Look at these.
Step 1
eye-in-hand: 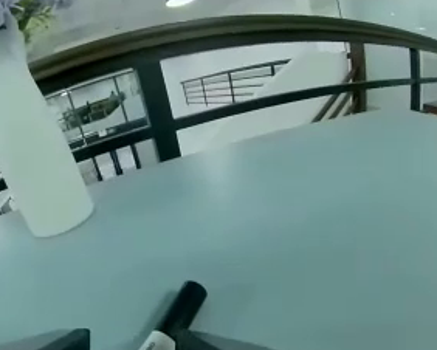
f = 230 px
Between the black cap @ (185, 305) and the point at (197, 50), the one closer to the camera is the black cap @ (185, 305).
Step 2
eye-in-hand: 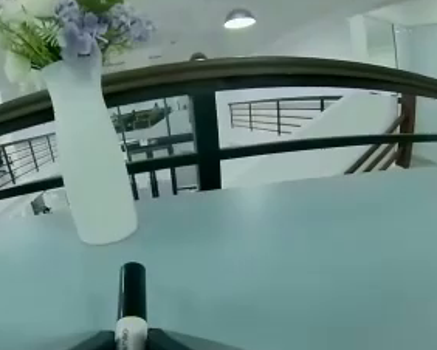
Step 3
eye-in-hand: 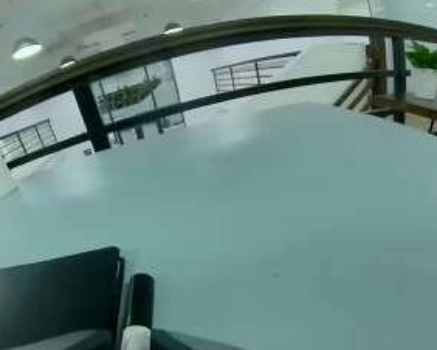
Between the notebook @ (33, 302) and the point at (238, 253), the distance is 0.15 m.
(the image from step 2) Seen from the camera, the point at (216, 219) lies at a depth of 0.35 m.
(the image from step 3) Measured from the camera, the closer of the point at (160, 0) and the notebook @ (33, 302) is the notebook @ (33, 302).
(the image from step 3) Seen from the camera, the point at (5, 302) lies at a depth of 0.11 m.
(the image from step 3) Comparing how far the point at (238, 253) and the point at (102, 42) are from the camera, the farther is the point at (102, 42).
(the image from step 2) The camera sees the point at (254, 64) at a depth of 0.61 m.
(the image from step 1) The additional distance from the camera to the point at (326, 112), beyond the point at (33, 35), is 2.62 m.
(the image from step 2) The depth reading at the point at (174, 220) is 0.35 m.
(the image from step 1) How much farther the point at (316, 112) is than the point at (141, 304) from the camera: 2.60 m.
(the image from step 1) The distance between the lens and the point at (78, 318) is 0.12 m.
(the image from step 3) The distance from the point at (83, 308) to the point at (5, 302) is 0.07 m.
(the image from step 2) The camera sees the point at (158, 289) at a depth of 0.20 m.
